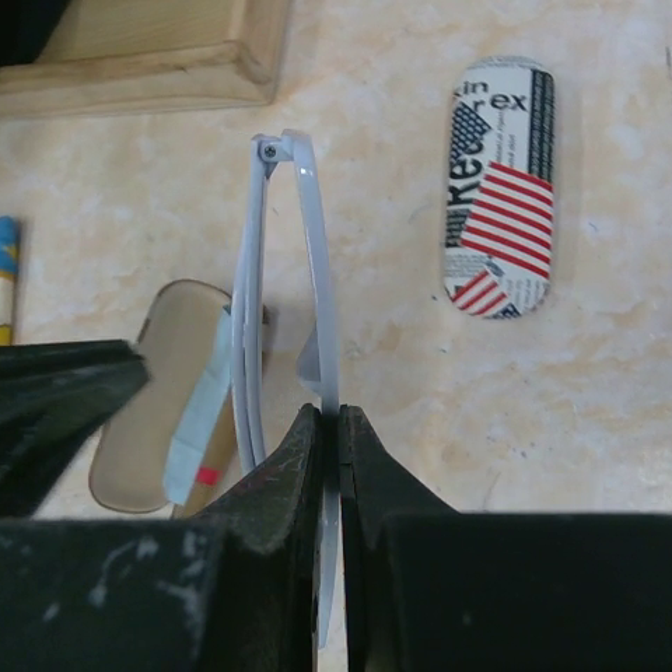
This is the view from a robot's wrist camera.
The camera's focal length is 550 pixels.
What's your best estimate of how long the flag-print case is in centimetres?
15.6 cm
how wide the flag-print case is in centimetres?
5.8 cm
Please compare the light-blue cloth near (198, 423) and the flag-print case and say which is nearer to the camera.
the flag-print case
